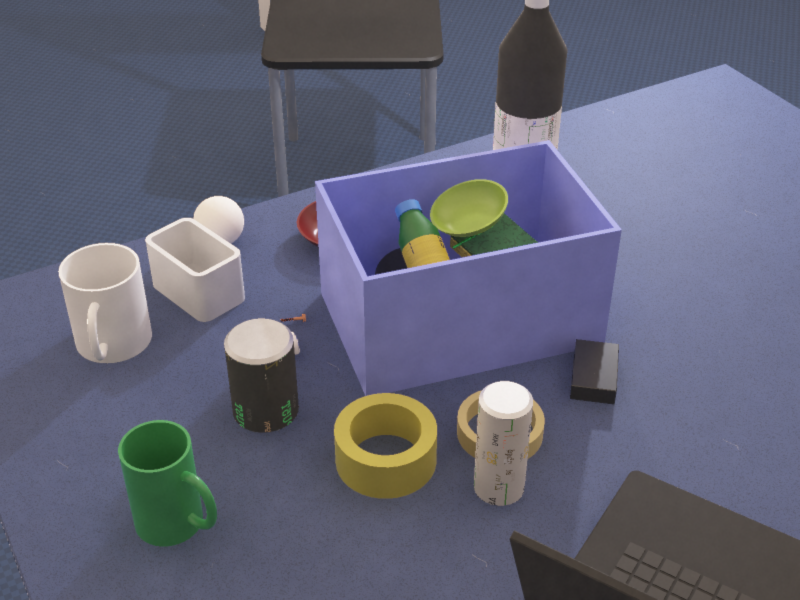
The can seen at 262,375 sits 1.21m from the camera.
The distance between the camera and the mug seen at 167,489 comes out to 1.10m.
The spot at 472,183 appears at a camera distance of 1.39m.
